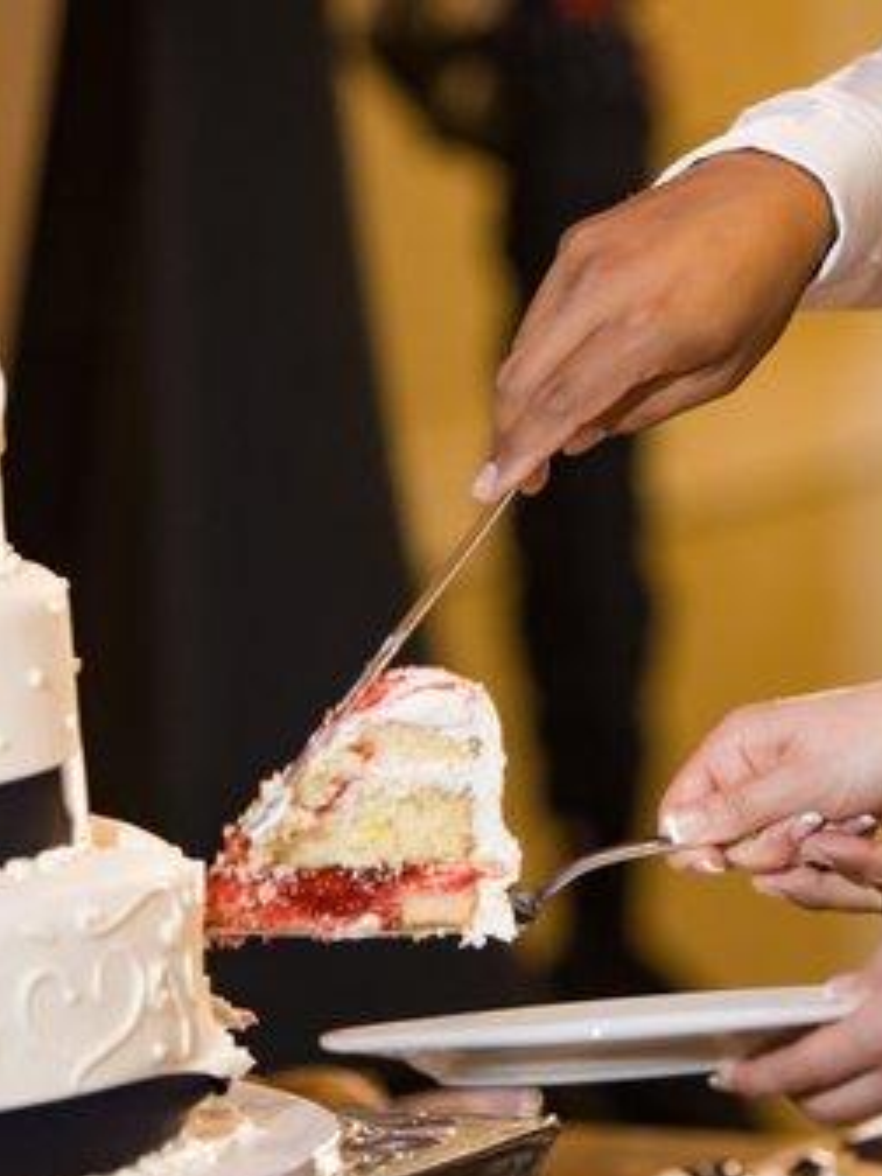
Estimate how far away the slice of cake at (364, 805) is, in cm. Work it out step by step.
Edges: (211, 864), (522, 864)
Actual span ≈ 17.8 cm
Apparent span = 522 − 211 = 311 px
Focal length ≈ 6520 px
Distance = focal length × actual span ÷ apparent span = 6520 × 17.8 ÷ 311 = 373.2 cm
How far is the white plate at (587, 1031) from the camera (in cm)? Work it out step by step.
Edges: (321, 1048), (850, 1004)
Actual span ≈ 29.1 cm
Apparent span = √((850 − 321)² + (1048 − 1004)²) = 531 px
Distance = focal length × actual span ÷ apparent span = 6520 × 29.1 ÷ 531 = 357.3 cm
